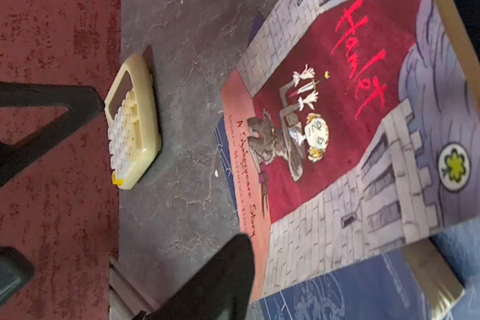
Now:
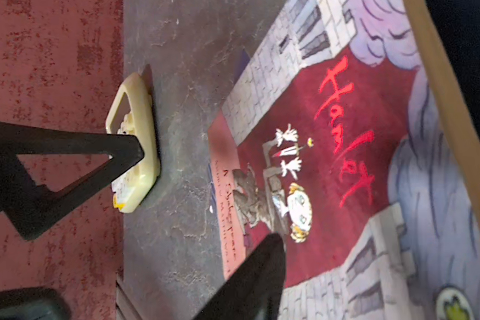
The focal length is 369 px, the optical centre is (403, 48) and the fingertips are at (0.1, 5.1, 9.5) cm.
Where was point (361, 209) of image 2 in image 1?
[375, 114]
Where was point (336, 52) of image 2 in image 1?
out of view
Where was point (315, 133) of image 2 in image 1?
[332, 66]
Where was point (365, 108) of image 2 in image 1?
[378, 33]
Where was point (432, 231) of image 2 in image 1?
[435, 109]
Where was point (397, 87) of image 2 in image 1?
[406, 9]
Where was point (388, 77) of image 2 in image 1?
[398, 3]
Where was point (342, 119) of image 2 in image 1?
[357, 48]
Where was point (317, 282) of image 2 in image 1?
[334, 187]
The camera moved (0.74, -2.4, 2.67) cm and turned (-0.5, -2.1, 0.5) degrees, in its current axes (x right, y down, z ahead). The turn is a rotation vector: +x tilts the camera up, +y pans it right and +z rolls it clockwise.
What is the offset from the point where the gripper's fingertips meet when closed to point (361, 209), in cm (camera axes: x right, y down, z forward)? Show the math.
In image 1: (375, 114)
Lens distortion: small
Corrected for the turn = (375, 114) rotated by (0.5, 2.1, -0.5) degrees = (389, 111)
Parallax in y = 111 - 209 = -98 px
Pixels from centre = 111 - 48 = 63 px
Depth = (focal length · move down - pixels from centre · move ahead) / parallax = (369 · (-2.4) - 63 · 2.67) / (-98) = (-885.6 - 168.21) / (-98) = -1053.81 / (-98) = 10.8 cm
Right of the camera ≈ -1.2 cm
Down from the camera ≈ 4.3 cm
From the fingertips = (right, down, depth) - fingertips = (-1.2, 4.3, 10.8) - (0.1, 5.1, 9.5) = (-1.3, -0.8, 1.3) cm
Would the fingertips close on that exact spot? maybe
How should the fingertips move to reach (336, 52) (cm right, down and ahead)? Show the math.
In image 1: out of view, so can't triangulate
Estimated depth ≈ 12.8 cm
Right of the camera = (x - centre x) · depth / focal length = (336 - 403) · 12.8 / 369 = -2.3 cm
Down from the camera = (y - centre y) · depth / focal length = (52 - 48) · 12.8 / 369 = 0.1 cm
From the fingertips = (right, down, depth) - fingertips = (-2.3, 0.1, 12.8) - (0.1, 5.1, 9.5) = (-2.4, -5.0, 3.3) cm
Would the fingertips close on that exact spot? no
